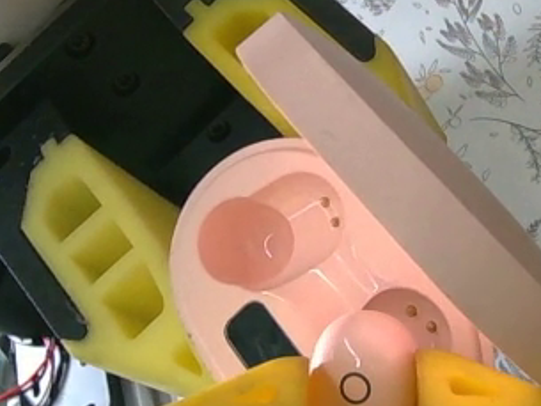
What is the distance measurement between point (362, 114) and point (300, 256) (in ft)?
0.14

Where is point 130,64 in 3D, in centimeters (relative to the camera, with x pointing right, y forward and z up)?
(-3.2, 16.0, 3.2)

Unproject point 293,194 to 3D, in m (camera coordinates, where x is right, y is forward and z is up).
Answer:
(0.004, 0.115, 0.002)

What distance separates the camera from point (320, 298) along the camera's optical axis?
10.8cm

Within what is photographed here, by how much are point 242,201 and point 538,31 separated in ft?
0.95

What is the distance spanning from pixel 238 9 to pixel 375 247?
0.190 ft

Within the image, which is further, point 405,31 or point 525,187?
point 405,31

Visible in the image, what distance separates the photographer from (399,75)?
4.89 inches

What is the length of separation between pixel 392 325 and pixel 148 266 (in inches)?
2.07

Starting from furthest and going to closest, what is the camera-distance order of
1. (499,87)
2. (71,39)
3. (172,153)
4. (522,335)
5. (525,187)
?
1. (499,87)
2. (525,187)
3. (172,153)
4. (71,39)
5. (522,335)

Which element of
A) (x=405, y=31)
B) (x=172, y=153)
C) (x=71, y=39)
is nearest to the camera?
(x=71, y=39)

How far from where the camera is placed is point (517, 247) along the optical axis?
7.4 cm

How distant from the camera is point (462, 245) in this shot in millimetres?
70

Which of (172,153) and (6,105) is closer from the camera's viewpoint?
(6,105)

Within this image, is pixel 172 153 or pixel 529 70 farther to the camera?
pixel 529 70

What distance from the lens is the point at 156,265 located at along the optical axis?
12.8cm

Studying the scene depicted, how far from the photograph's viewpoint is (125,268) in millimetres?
131

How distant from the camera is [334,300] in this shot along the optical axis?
107 millimetres

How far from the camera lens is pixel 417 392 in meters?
0.09

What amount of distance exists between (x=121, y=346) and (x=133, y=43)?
6.8 cm

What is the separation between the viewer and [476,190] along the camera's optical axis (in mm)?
79

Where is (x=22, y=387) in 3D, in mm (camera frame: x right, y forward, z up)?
(-151, 461, -112)

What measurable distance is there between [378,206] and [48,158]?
8.8 centimetres
